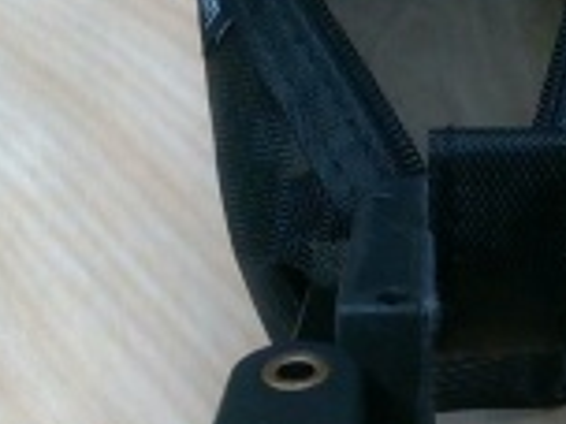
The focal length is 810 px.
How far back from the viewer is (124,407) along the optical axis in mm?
159

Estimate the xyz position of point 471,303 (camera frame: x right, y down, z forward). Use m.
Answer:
(0.022, 0.010, 0.090)

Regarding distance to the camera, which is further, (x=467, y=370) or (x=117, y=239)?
(x=117, y=239)

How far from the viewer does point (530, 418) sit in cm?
14.4

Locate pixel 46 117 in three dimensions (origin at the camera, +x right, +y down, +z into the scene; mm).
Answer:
(-56, -23, 209)

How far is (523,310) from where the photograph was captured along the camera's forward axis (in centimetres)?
9.0

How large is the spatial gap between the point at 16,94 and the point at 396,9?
99mm

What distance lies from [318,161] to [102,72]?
13.5 cm

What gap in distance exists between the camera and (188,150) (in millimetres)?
198

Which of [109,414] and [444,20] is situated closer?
[109,414]

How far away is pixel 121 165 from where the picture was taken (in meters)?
0.197

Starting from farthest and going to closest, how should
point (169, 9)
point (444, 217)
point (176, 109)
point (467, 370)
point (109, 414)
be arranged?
point (169, 9) > point (176, 109) > point (109, 414) > point (467, 370) > point (444, 217)

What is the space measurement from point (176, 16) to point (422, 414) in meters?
0.175

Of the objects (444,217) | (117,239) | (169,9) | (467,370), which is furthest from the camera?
(169,9)

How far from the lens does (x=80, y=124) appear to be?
0.206 metres

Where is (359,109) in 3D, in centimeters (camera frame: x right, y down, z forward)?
(0.9, -1.2, 9.4)

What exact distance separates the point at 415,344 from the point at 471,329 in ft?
0.073

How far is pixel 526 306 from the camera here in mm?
90

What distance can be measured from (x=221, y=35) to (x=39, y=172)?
0.325 feet

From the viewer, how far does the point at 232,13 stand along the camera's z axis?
0.110m

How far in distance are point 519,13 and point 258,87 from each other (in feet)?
0.435

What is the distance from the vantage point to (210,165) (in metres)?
0.193

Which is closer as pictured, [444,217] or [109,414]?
[444,217]
